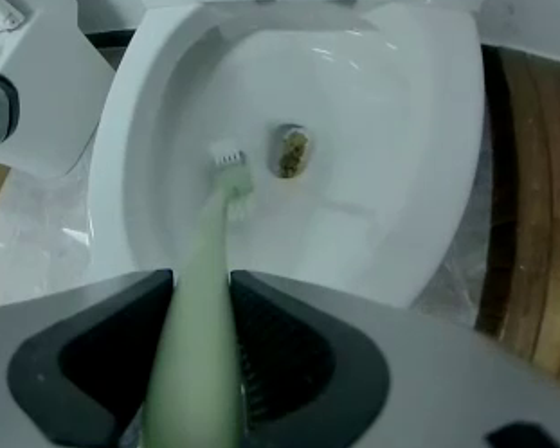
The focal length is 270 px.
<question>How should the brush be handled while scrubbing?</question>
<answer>Grip it firmly by the handle and press the bristles gently against the surface.</answer>
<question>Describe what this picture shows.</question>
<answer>A gripper holds a pale green brush inside a glossy white bowl that has brownish material in its opening.</answer>
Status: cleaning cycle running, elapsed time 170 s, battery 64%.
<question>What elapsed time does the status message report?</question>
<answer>170 s</answer>
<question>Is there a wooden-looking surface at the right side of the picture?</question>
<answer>Yes, there is.</answer>
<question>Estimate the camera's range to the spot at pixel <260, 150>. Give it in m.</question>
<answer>About 0.466 metres</answer>
